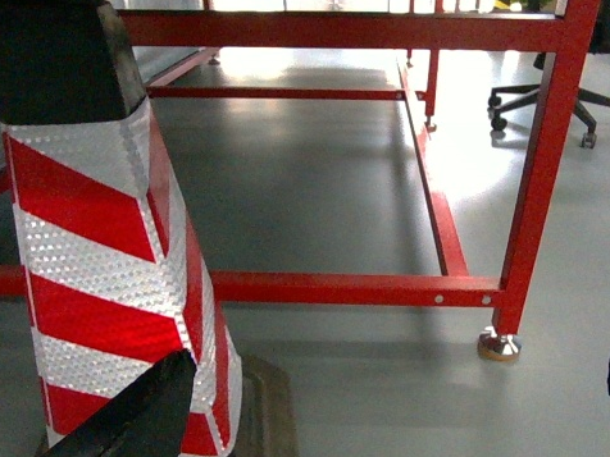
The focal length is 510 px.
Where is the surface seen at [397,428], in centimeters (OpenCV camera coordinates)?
(14.0, 30.3, 75.0)

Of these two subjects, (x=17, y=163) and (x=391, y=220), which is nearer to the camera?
(x=17, y=163)

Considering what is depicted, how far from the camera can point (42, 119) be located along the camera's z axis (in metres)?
0.45

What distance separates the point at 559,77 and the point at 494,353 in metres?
0.47

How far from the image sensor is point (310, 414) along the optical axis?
780 millimetres

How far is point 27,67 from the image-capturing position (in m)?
0.43

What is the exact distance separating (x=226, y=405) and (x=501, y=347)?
1.633 feet

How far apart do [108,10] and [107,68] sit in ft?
0.17

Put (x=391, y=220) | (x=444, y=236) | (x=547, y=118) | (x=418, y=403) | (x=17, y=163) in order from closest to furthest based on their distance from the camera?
1. (x=17, y=163)
2. (x=547, y=118)
3. (x=418, y=403)
4. (x=444, y=236)
5. (x=391, y=220)

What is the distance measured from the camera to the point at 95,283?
1.629 feet

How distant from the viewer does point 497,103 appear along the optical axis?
218.7 cm

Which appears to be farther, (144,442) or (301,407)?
(301,407)

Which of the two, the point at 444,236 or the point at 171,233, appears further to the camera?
the point at 444,236

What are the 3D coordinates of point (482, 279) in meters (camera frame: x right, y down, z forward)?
(0.298, 0.086, 0.836)

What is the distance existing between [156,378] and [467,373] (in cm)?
83.7

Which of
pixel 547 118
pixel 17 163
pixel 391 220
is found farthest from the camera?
pixel 391 220

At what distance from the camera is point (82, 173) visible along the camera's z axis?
0.46m

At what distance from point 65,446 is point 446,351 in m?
0.88

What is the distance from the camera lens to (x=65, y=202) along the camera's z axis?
469 mm

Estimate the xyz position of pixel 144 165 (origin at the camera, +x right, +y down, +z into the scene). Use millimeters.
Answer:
(-143, -56, 480)

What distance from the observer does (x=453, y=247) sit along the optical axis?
92.7 centimetres

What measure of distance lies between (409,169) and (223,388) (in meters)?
1.17

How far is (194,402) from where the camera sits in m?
0.56
